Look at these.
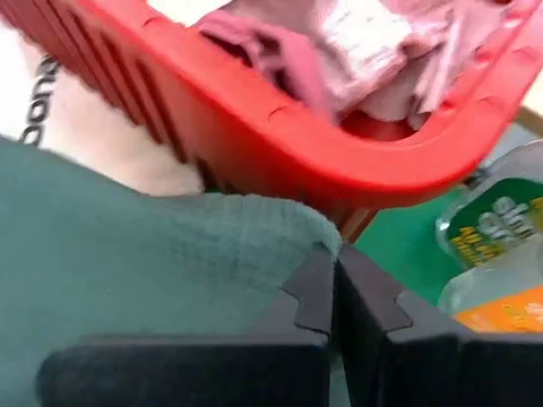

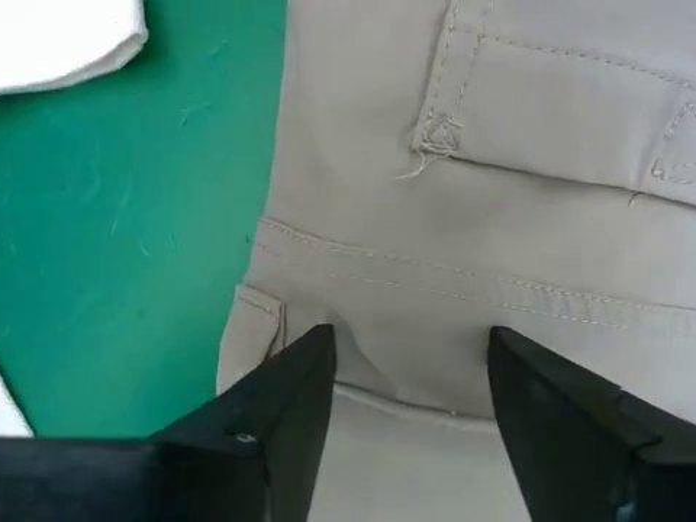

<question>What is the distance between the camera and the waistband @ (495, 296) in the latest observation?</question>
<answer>about 11.3 cm</answer>
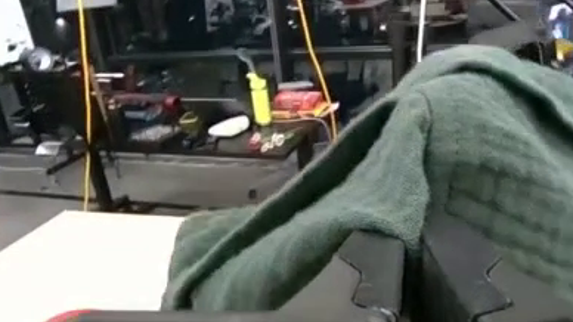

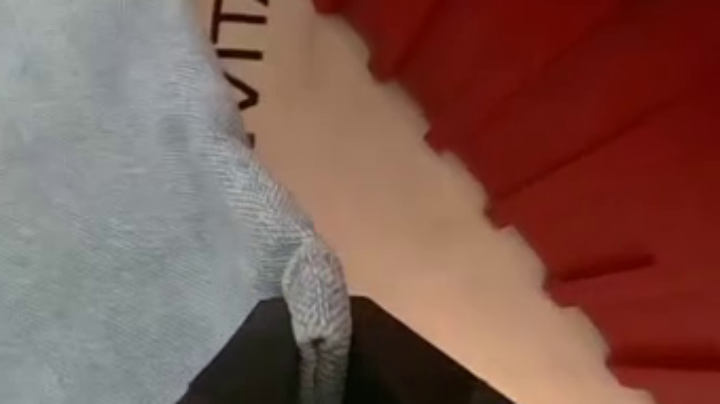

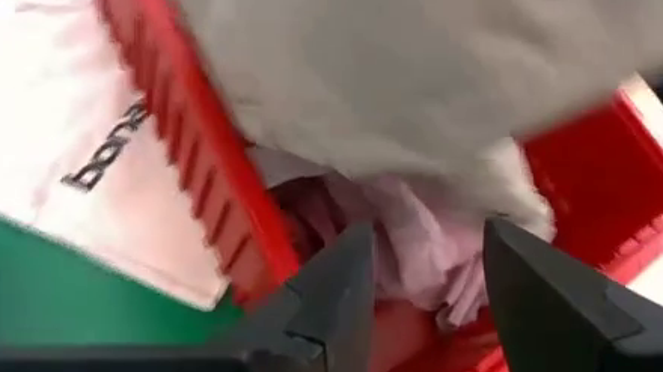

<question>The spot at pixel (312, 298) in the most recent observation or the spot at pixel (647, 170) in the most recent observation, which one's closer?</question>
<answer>the spot at pixel (312, 298) in the most recent observation</answer>
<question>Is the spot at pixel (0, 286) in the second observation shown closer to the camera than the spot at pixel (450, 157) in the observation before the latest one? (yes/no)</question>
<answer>yes</answer>
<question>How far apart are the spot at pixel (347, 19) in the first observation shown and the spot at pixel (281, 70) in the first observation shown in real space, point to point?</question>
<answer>about 7.7 cm</answer>
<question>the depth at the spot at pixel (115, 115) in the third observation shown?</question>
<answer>about 240.1 cm</answer>
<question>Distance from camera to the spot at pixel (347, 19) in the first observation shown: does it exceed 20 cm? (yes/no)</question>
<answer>yes</answer>
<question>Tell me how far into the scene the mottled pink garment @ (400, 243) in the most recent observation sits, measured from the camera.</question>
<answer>about 47.9 cm</answer>
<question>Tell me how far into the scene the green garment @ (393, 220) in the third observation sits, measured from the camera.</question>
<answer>about 9.0 cm</answer>
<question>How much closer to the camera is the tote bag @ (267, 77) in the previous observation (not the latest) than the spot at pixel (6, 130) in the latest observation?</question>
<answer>23.1 cm</answer>
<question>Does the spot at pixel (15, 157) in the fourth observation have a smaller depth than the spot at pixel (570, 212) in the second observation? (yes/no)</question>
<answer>no</answer>
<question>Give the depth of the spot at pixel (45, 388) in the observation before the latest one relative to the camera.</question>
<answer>about 16.9 cm</answer>
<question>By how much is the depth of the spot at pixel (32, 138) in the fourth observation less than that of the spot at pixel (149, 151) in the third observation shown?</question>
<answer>217.0 cm</answer>
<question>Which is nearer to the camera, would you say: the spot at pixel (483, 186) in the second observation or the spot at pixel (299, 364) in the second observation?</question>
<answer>the spot at pixel (299, 364) in the second observation</answer>
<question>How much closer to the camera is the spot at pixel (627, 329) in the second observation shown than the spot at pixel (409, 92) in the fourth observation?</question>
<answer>13.6 cm</answer>
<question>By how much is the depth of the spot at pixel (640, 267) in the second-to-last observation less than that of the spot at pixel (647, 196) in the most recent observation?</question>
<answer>30.6 cm</answer>
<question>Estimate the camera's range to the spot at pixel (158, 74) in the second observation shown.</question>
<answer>about 13.7 cm</answer>
